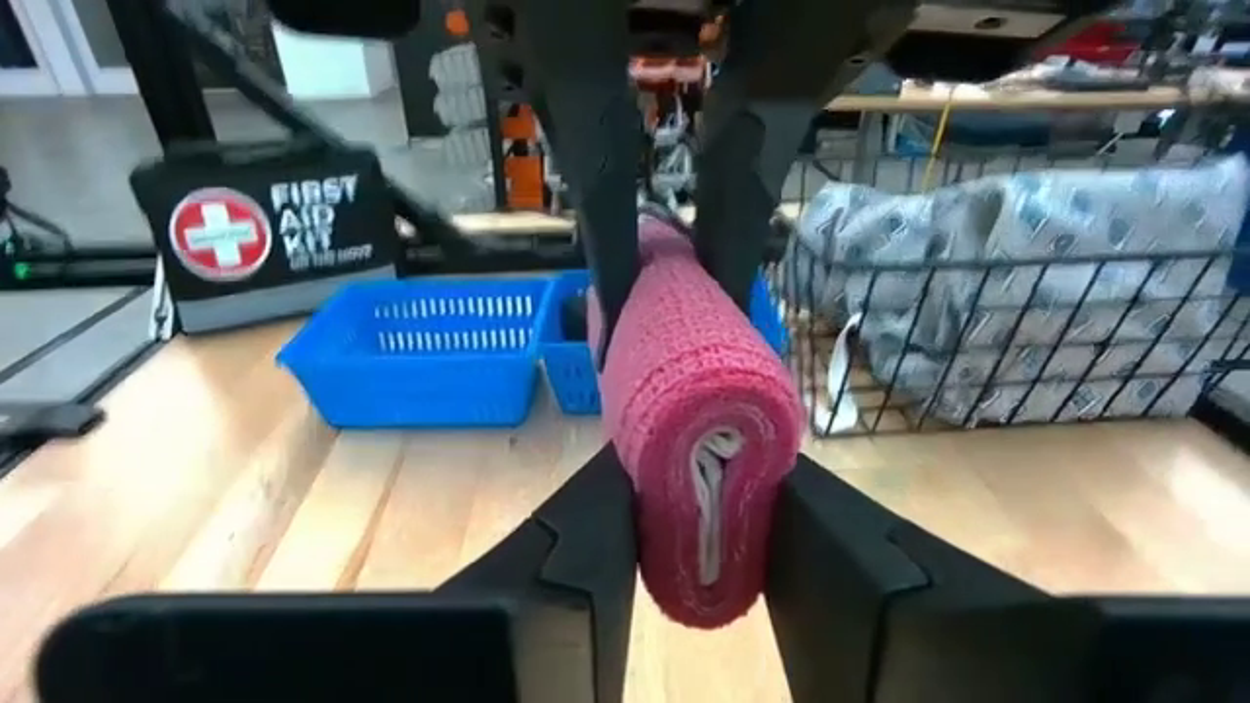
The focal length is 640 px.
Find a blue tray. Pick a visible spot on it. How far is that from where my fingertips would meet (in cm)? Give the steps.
Where the fingertips would meet: at (692, 463), depth ≈ 10.9 cm
Blue tray: at (432, 358), depth ≈ 35.6 cm
Forward = object depth - fingertip depth = 35.6 - 10.9 = 24.7 cm
Right of the fingertips ≈ -12.2 cm
Down from the fingertips ≈ -1.7 cm
Total distance = √(forward² + right² + down²) = √(24.7² + (-12.2)² + (-1.7)²) = 27.6 cm
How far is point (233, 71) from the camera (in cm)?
51.1
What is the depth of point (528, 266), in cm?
60.4
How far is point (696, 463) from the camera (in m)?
0.085
